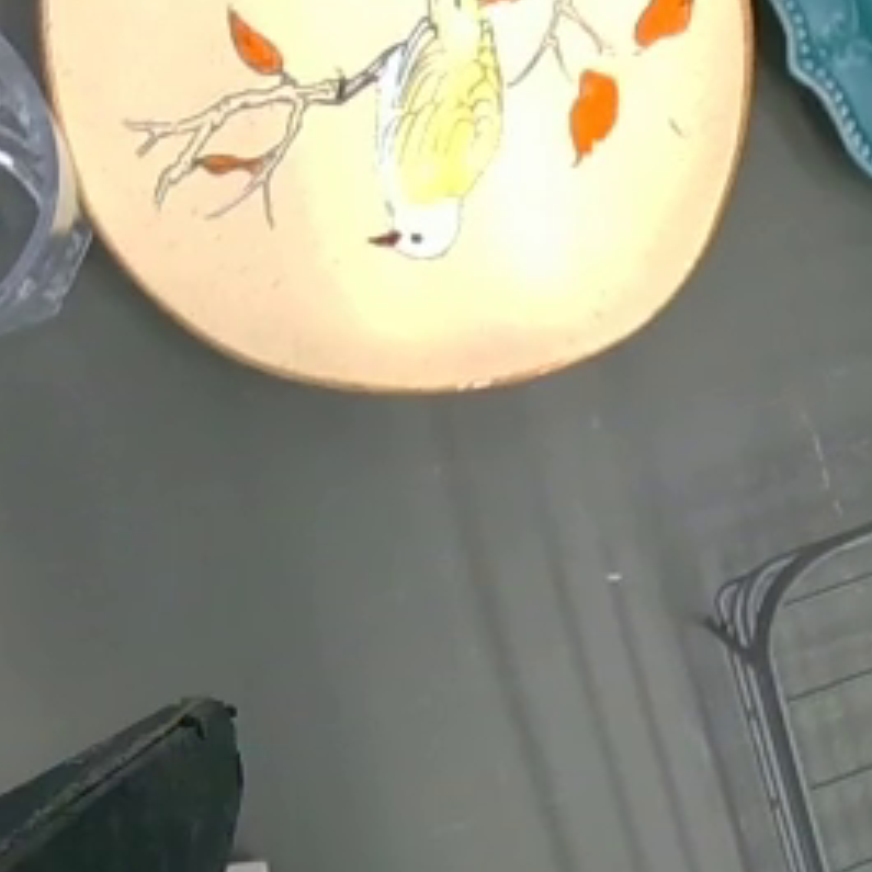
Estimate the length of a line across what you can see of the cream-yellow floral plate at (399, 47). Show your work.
Physical size: about 19.9 cm
Edges: (51, 80), (748, 80)
Size in pixels = 748 - 51 = 697 px
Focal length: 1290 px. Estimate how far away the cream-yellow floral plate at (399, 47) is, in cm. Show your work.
Depth = focal length * physical size / size in pixels = 1290 * 19.9 / 697 = 36.8 cm
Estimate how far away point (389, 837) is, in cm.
40.7
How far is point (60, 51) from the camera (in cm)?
35.5
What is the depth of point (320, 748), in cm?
40.0
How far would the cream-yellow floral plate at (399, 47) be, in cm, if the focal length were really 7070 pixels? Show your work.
Depth = focal length * physical size / size in pixels = 7070 * 19.9 / 697 = 201.9 cm
